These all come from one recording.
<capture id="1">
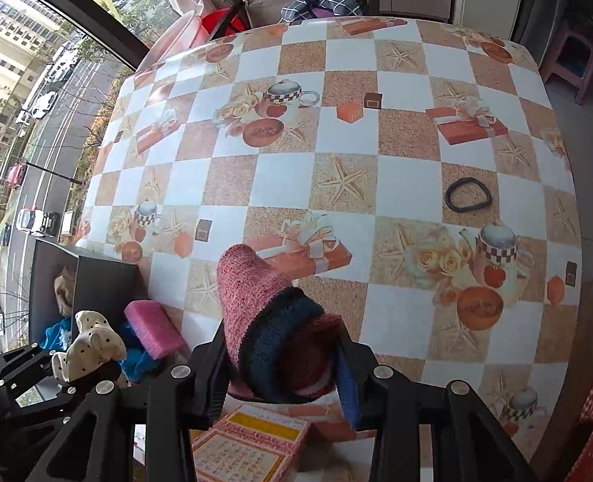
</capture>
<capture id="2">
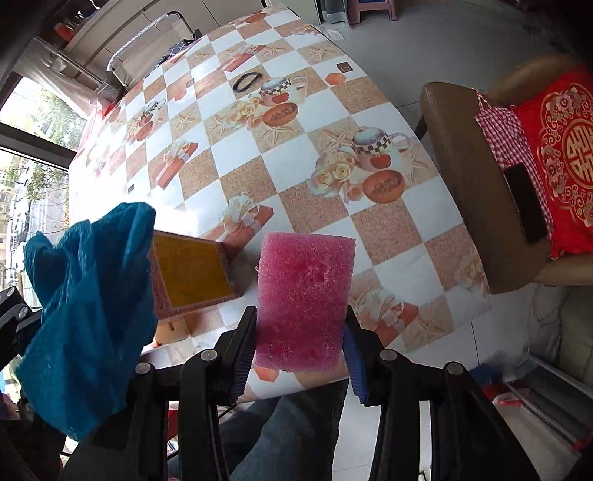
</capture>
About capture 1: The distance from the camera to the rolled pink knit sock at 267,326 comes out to 8.4 cm.
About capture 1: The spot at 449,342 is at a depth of 20.7 cm.
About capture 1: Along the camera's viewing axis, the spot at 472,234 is 21.7 cm out.
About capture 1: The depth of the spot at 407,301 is 22.7 cm.
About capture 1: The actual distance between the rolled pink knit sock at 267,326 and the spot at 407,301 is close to 18.6 cm.
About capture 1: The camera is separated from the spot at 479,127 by 22.7 cm.
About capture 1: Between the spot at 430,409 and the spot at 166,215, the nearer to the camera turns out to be the spot at 430,409.
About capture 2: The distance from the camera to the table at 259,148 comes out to 28.1 cm.
